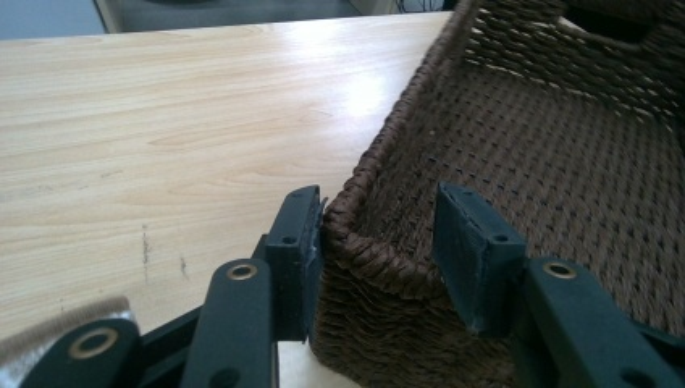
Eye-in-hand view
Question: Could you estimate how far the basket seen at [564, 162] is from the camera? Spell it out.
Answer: thirty-two centimetres

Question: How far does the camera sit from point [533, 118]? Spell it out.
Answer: thirty-six centimetres

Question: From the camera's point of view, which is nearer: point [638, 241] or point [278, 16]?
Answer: point [638, 241]

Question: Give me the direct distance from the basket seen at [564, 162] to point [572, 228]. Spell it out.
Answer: eight centimetres

